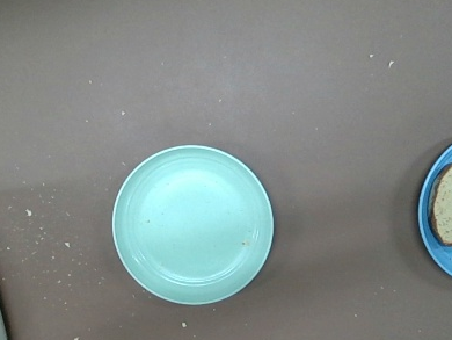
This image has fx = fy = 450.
Q1. Is the width of the pale green plate at pixel (192, 223) above 30 cm? (Y/N)
A1. N

Q2. What's the z-distance of the pale green plate at pixel (192, 223) from the camera? Answer in centimeters. Answer in a sentence.
A2. The distance between the camera and the pale green plate at pixel (192, 223) comes out to 56.4 cm.

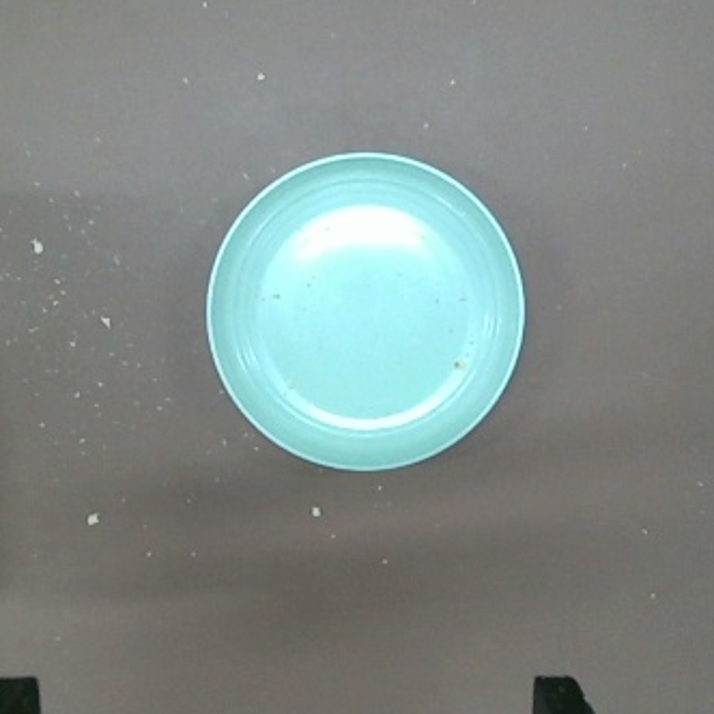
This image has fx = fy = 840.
Q3. Is the width of the blue plate at pixel (366, 310) above 27 cm? (Y/N)
A3. N

Q4. What's the z-distance of the blue plate at pixel (366, 310) from the camera? Answer in centimeters. Answer in a sentence.
A4. The distance between the camera and the blue plate at pixel (366, 310) comes out to 53.3 cm.

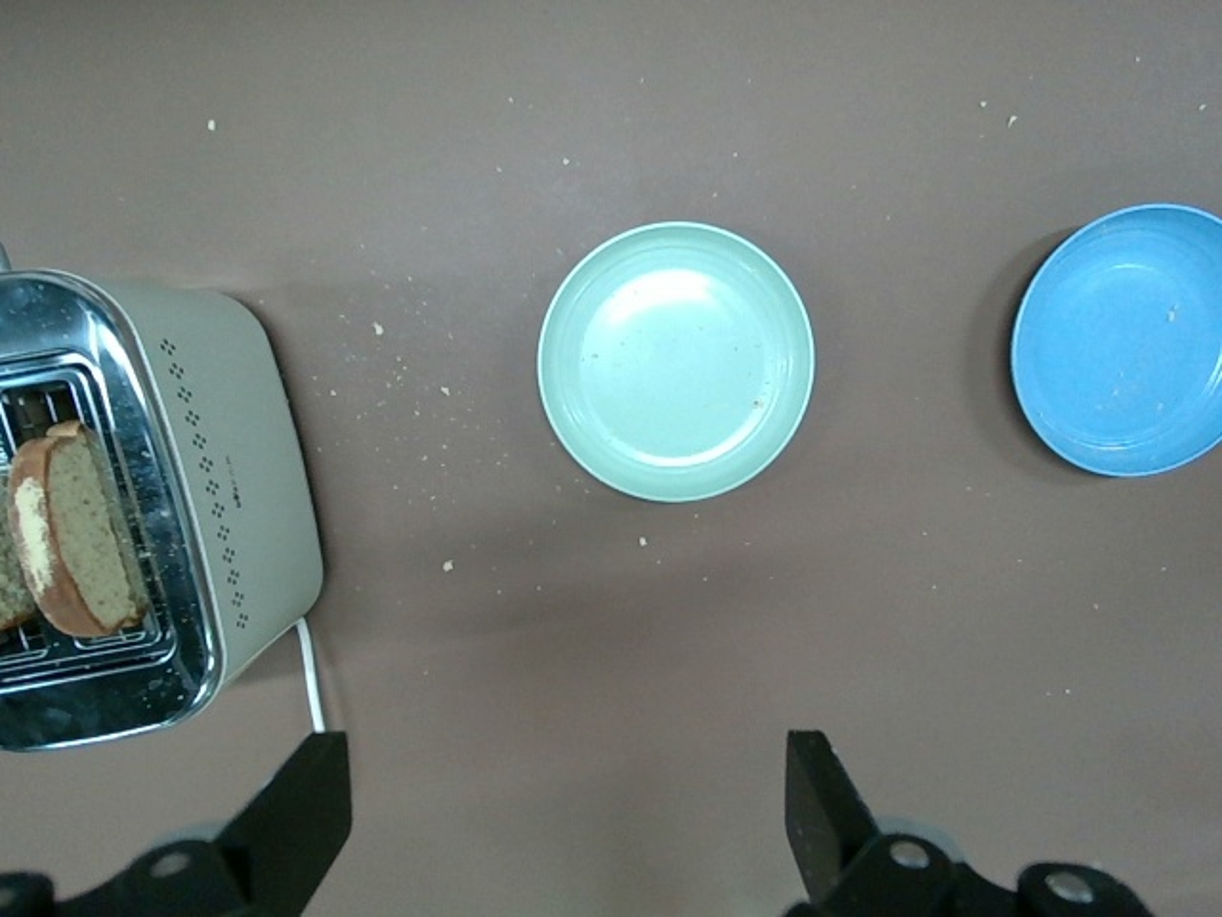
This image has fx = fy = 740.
Q5. What's the z-distance of the toaster at pixel (167, 371) from the camera? Answer in centimeters. Answer in a sentence.
A5. The distance between the camera and the toaster at pixel (167, 371) comes out to 38.4 cm.

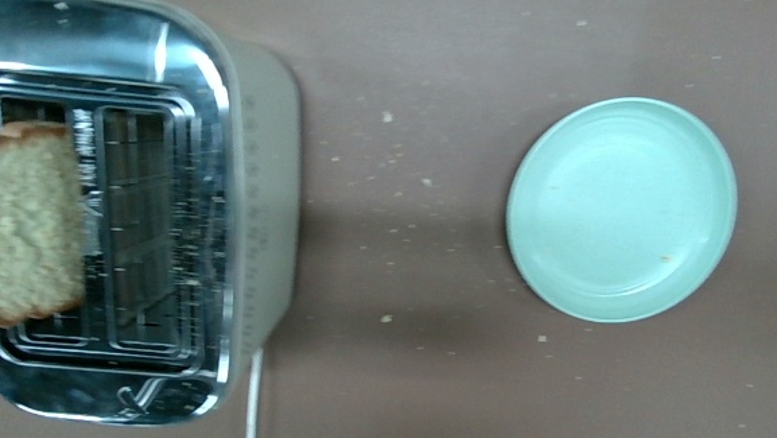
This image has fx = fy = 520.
Q6. What's the z-distance of the pale green plate at pixel (622, 198) from the camera? Answer in centimeters. Answer in a sentence.
A6. The distance between the camera and the pale green plate at pixel (622, 198) comes out to 46.3 cm.

